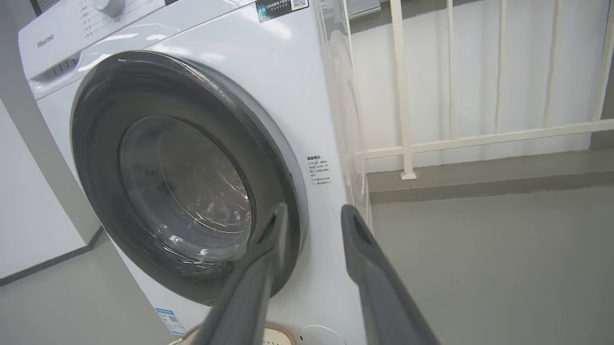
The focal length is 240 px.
From the viewpoint of this photo, the white railing at (479, 137) is nine hundred seventy-eight millimetres away.
The door at (96, 167) lies at a distance from the white railing at (479, 137) of about one thousand two hundred sixty millimetres.
By my estimate, the door at (96, 167) is four hundred forty-four millimetres from the camera.
The extra depth of the surface at (478, 158) over the surface at (568, 213) is three hundred forty-three millimetres.
The surface at (508, 63) sits deeper in the scene than the surface at (570, 222), by one hundred forty millimetres.
A straight line from the surface at (285, 86) to the surface at (570, 222) would be one thousand fifty-five millimetres long.
